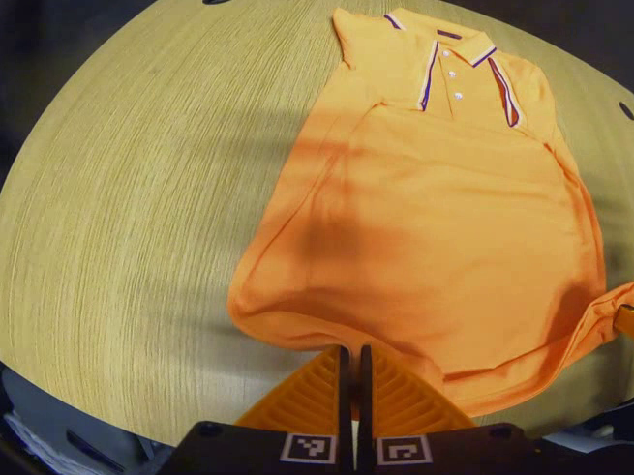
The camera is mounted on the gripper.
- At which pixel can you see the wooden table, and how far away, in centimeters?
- <123, 178>, 24.3 centimetres
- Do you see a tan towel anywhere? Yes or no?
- no
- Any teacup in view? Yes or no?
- no
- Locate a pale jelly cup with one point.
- I can't find the pale jelly cup in this picture.
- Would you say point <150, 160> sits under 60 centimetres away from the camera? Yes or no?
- yes
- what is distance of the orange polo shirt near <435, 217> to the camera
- Roughly 24.6 centimetres from the viewpoint.
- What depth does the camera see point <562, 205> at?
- About 25.6 centimetres from the camera.
